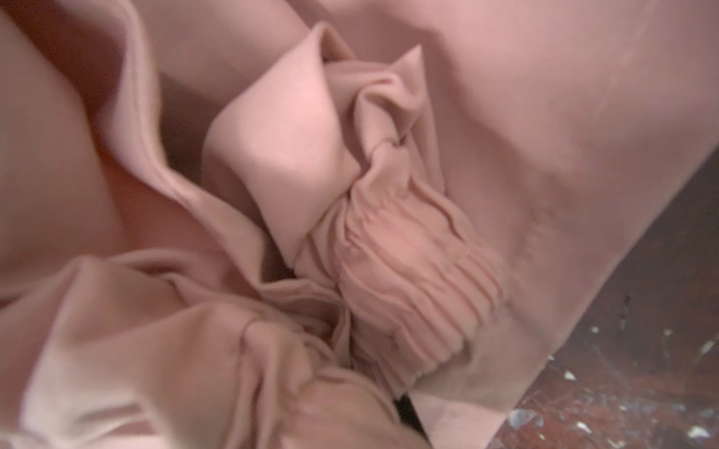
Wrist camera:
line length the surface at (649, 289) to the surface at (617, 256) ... 1.3 cm
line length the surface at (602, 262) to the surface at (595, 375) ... 3.7 cm
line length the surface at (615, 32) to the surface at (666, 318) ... 7.7 cm
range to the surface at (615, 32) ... 6.1 cm
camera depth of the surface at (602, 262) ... 8.2 cm
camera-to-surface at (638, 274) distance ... 8.0 cm
